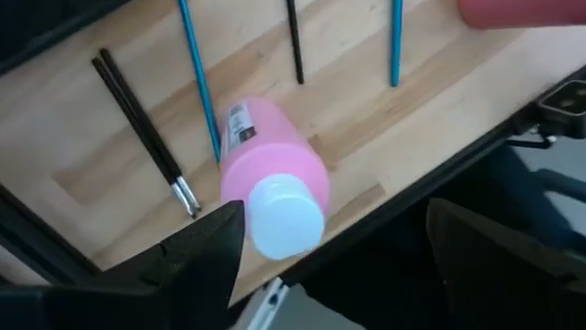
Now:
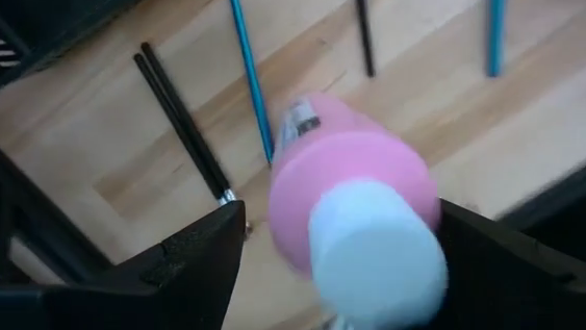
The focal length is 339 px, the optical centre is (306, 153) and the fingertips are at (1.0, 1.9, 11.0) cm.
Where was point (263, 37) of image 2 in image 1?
[211, 49]
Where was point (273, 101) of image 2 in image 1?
[219, 102]
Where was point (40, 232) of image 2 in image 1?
out of view
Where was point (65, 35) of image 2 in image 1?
[33, 50]
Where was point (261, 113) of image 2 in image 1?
[209, 112]
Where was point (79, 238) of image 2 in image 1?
[39, 225]
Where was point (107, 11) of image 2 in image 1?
[78, 29]
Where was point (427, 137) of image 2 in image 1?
[345, 132]
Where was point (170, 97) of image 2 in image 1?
[127, 97]
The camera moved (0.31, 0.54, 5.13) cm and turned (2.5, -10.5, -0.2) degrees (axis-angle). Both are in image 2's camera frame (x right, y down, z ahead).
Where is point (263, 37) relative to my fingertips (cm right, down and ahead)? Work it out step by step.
Same point in image 1: (211, 49)
Lens distortion: small
Corrected for the turn = (211, 49) rotated by (-2.5, 10.5, 0.2) degrees = (276, 68)
Disparity in y = 68 − 37 = 31 px
Pixels from centre = 68 − 153 = -85 px
Depth = (focal length × move down − pixels from centre × move ahead) / disparity = (339 × 0.54 − (-85) × 5.13) / 31 = (183.06 − (-436.05)) / 31 = 619.11 / 31 = 20.0 cm
Right of the camera = (x − centre x) × depth / focal length = (263 − 306) × 20.0 / 339 = -2.5 cm
Down from the camera = (y − centre y) × depth / focal length = (37 − 153) × 20.0 / 339 = -6.8 cm
From the fingertips = (right, down, depth) − fingertips = (-2.5, -6.8, 20.0) − (1.0, 1.9, 11.0) = (-3.5, -8.7, 9.0) cm
If I closed now, would that point be between the fingertips? no
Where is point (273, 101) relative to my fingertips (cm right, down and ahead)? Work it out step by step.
Same point in image 1: (219, 102)
Lens distortion: small
Corrected for the turn = (219, 102) rotated by (-2.5, 10.5, 0.2) degrees = (283, 118)
Disparity in y = 118 − 101 = 17 px
Pixels from centre = 118 − 153 = -35 px
Depth = (focal length × move down − pixels from centre × move ahead) / disparity = (339 × 0.54 − (-35) × 5.13) / 17 = (183.06 − (-179.55)) / 17 = 362.61 / 17 = 21.3 cm
Right of the camera = (x − centre x) × depth / focal length = (273 − 306) × 21.3 / 339 = -2.1 cm
Down from the camera = (y − centre y) × depth / focal length = (101 − 153) × 21.3 / 339 = -3.3 cm
From the fingertips = (right, down, depth) − fingertips = (-2.1, -3.3, 21.3) − (1.0, 1.9, 11.0) = (-3.1, -5.2, 10.3) cm
If I closed now, would that point be between the fingertips? no
